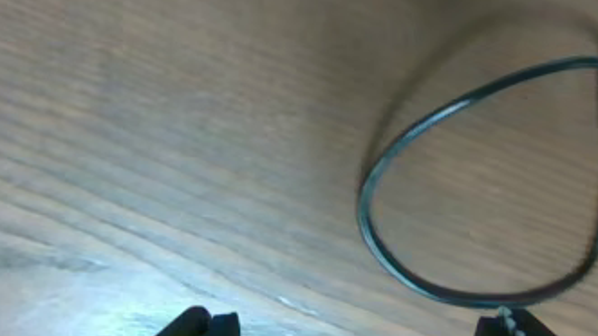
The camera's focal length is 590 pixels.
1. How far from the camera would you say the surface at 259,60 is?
About 23.7 cm
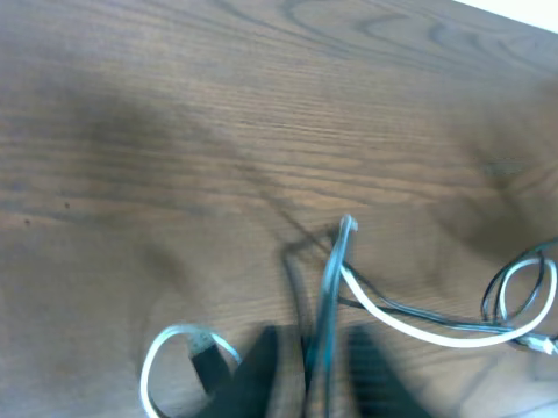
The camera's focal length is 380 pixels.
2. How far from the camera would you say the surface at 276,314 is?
About 31.9 cm
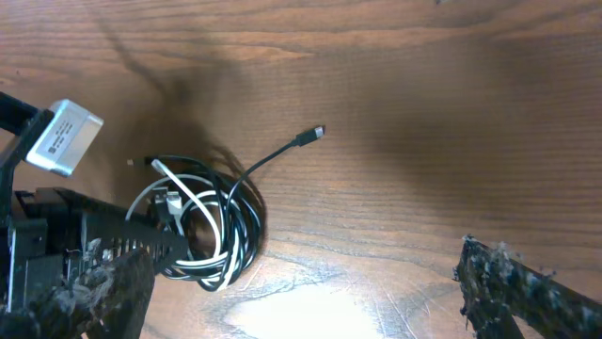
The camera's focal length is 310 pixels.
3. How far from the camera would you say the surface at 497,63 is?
About 22.3 cm
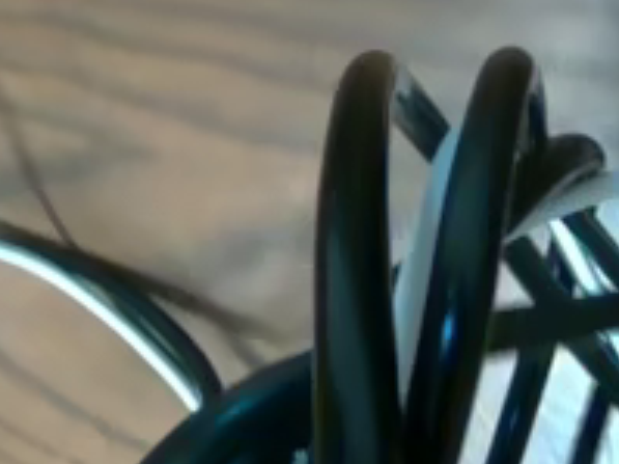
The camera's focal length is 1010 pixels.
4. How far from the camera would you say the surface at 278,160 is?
About 18.1 cm
